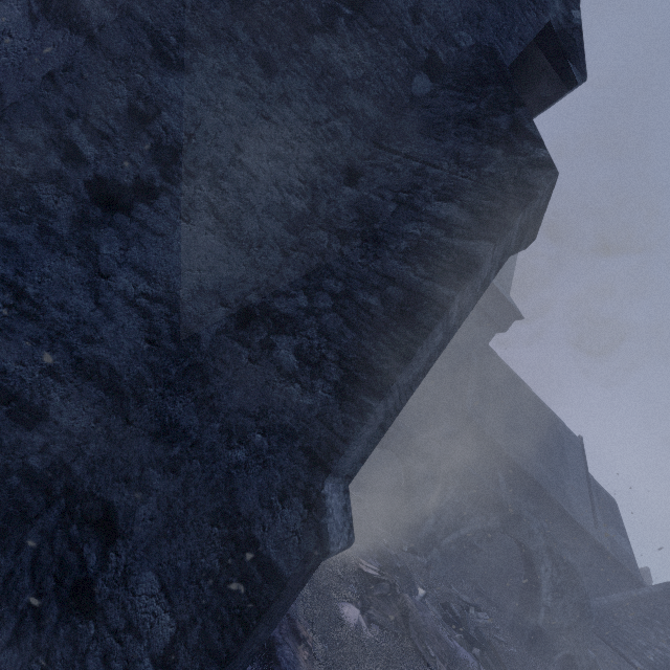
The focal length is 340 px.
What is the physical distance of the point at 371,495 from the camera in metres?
19.3

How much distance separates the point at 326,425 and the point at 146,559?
1.32 metres

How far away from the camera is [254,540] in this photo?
6.22 feet

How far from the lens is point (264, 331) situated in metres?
2.46

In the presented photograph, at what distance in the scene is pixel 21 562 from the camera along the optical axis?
2.20 m

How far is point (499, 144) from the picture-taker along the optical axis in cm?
257

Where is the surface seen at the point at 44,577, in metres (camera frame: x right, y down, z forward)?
(-1.83, 1.53, 2.11)

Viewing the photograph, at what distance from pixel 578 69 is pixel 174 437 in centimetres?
527

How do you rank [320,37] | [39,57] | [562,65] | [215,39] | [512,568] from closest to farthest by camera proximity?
[39,57] → [215,39] → [320,37] → [562,65] → [512,568]

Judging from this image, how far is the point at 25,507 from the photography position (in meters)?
2.35

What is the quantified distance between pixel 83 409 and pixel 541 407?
1131 inches

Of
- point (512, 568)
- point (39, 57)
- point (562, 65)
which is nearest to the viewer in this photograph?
point (39, 57)

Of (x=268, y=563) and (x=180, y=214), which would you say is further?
(x=180, y=214)

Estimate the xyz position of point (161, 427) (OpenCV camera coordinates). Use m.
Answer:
(-1.20, 0.64, 2.33)

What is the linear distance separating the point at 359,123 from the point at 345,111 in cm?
15

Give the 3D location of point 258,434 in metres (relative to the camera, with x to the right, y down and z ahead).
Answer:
(-0.49, 0.64, 2.14)

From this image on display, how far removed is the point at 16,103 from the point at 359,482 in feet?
67.0

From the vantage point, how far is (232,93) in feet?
8.81

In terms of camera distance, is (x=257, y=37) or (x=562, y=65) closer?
(x=257, y=37)

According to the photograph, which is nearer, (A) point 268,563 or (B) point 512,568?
(A) point 268,563

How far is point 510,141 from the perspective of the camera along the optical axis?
2.55 meters

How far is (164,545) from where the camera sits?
2002 mm

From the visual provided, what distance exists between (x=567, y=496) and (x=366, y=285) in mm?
26301
